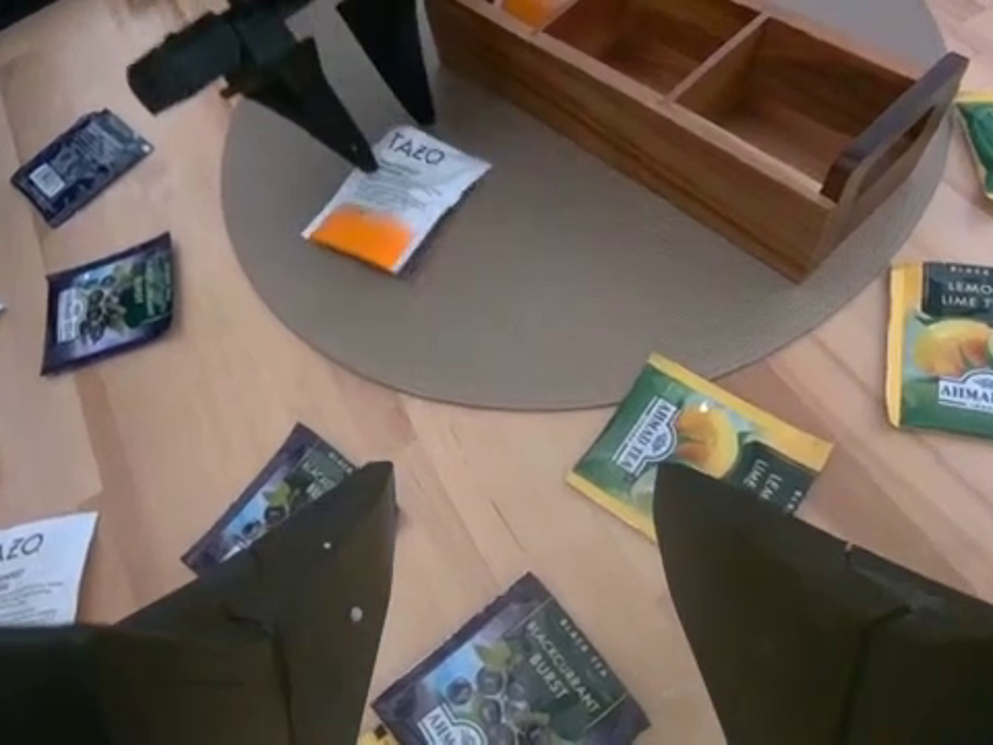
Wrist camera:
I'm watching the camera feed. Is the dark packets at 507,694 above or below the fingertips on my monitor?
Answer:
The dark packets at 507,694 appears below the fingertips in the image.
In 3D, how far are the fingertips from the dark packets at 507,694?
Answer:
Looks like 15.7 cm.
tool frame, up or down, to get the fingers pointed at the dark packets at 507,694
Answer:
The gripper should go down.
